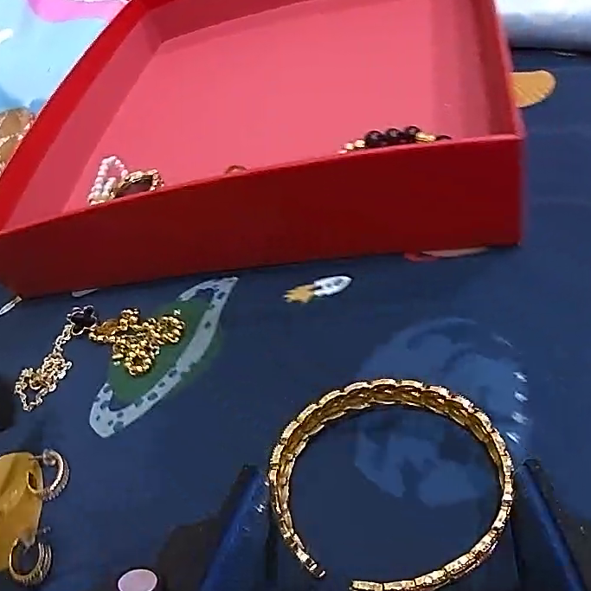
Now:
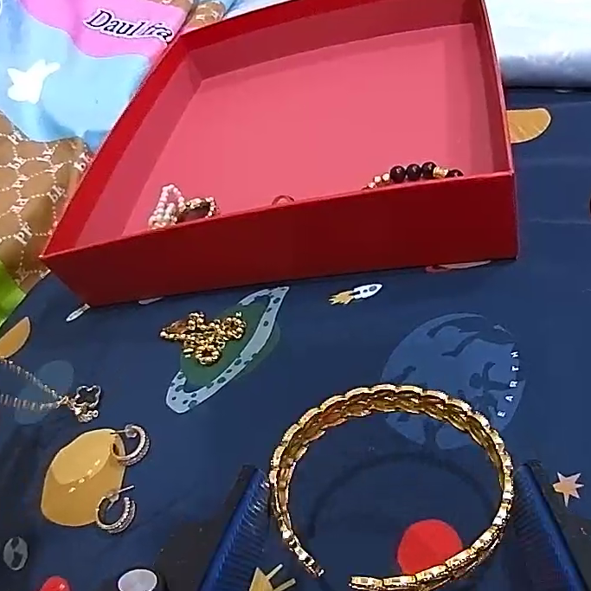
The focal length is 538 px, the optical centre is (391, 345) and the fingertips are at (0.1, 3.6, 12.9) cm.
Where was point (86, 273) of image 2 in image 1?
[14, 259]
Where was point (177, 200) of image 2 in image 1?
[120, 174]
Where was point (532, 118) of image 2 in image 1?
[533, 81]
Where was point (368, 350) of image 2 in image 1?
[333, 363]
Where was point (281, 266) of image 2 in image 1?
[232, 252]
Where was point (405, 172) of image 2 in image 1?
[383, 137]
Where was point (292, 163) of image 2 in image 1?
[253, 131]
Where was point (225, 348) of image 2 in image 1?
[159, 355]
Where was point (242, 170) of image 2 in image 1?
[199, 140]
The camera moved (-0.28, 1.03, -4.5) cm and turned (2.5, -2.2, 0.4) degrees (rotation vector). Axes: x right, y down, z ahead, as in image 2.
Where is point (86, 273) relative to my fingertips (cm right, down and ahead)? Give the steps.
Same point in image 1: (14, 259)
Lens distortion: too large to triangulate
Depth ≈ 24.5 cm
Right of the camera ≈ -15.8 cm
Down from the camera ≈ -3.7 cm
From the fingertips = (right, down, depth) - fingertips = (-15.8, -3.7, 24.5) - (0.1, 3.6, 12.9) = (-15.9, -7.3, 11.6) cm
Would the fingertips close on that exact spot? no
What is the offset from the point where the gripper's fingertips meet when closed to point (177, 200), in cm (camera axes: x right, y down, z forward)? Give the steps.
Same point in image 1: (120, 174)
Lens distortion: too large to triangulate
Depth ≈ 29.4 cm
Right of the camera ≈ -12.7 cm
Down from the camera ≈ -8.6 cm
From the fingertips = (right, down, depth) - fingertips = (-12.7, -8.6, 29.4) - (0.1, 3.6, 12.9) = (-12.8, -12.2, 16.5) cm
Would the fingertips close on that exact spot? no
